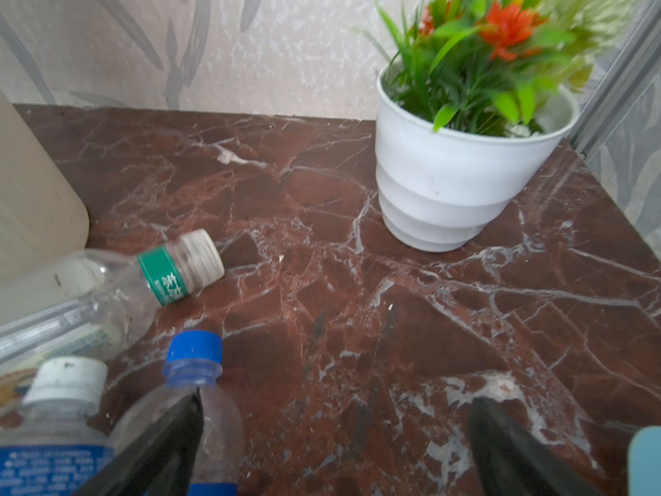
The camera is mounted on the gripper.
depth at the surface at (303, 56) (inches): 14.6
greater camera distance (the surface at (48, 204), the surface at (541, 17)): surface at (48, 204)
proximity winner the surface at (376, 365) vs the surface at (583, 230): surface at (376, 365)
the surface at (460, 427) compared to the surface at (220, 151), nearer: surface at (460, 427)
